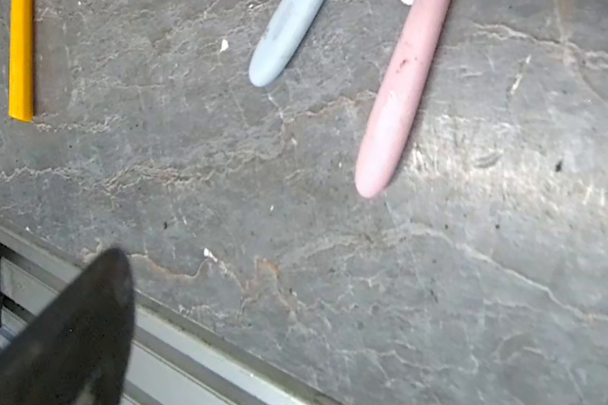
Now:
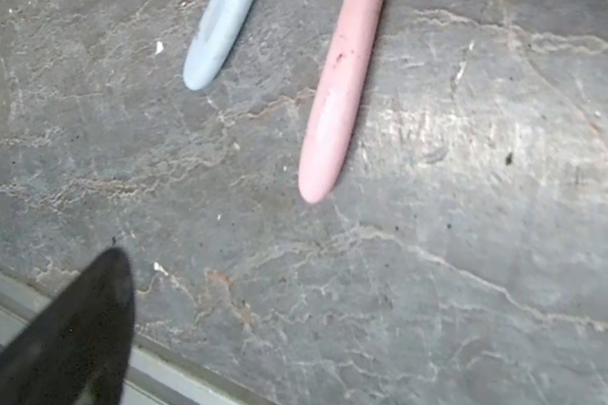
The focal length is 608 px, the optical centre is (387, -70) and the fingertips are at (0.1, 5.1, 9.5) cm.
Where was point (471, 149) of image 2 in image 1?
[522, 156]
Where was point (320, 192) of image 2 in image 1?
[374, 188]
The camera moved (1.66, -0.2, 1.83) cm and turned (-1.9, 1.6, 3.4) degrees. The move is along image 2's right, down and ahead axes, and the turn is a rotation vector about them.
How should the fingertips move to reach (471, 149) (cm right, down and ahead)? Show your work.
In image 1: (522, 156)
Lens distortion: small
Corrected for the turn = (522, 156) rotated by (1.9, -1.6, -3.4) degrees = (515, 124)
Parallax in x = 515 - 471 = 44 px
Pixels from centre = 515 - 387 = 128 px
Depth = (focal length × move right - pixels from centre × move ahead) / parallax = (608 × 1.66 - 128 × 1.83) / 44 = (1009.28 - 234.24) / 44 = 775.04 / 44 = 17.6 cm
Right of the camera ≈ 2.4 cm
Down from the camera ≈ 5.9 cm
Offset = (right, down, depth) - fingertips = (2.4, 5.9, 17.6) - (0.1, 5.1, 9.5) = (2.3, 0.8, 8.1) cm
Would the fingertips close on that exact spot? no
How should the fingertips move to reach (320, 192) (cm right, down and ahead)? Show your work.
In image 1: (374, 188)
Lens distortion: small
Corrected for the turn = (374, 188) rotated by (1.9, -1.6, -3.4) degrees = (372, 166)
Parallax in x = 372 - 320 = 52 px
Pixels from centre = 372 - 387 = -15 px
Depth = (focal length × move right - pixels from centre × move ahead) / parallax = (608 × 1.66 - (-15) × 1.83) / 52 = (1009.28 - (-27.45)) / 52 = 1036.73 / 52 = 19.9 cm
Right of the camera ≈ -2.2 cm
Down from the camera ≈ 8.0 cm
Offset = (right, down, depth) - fingertips = (-2.2, 8.0, 19.9) - (0.1, 5.1, 9.5) = (-2.3, 2.9, 10.4) cm
Would the fingertips close on that exact spot? no
